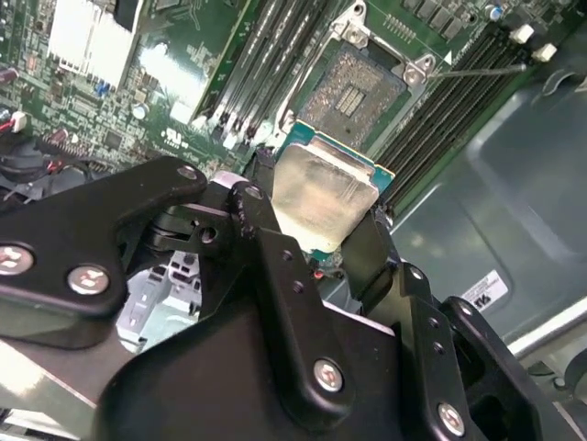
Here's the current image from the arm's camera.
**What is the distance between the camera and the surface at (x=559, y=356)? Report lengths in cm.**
30.6 centimeters

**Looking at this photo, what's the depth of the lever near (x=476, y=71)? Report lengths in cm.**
22.9 centimeters

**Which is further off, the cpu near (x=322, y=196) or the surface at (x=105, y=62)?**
the surface at (x=105, y=62)

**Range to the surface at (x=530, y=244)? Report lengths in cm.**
18.5 centimeters

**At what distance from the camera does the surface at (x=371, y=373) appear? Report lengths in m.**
0.076 meters

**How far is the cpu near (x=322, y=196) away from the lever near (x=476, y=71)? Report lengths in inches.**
6.3 inches

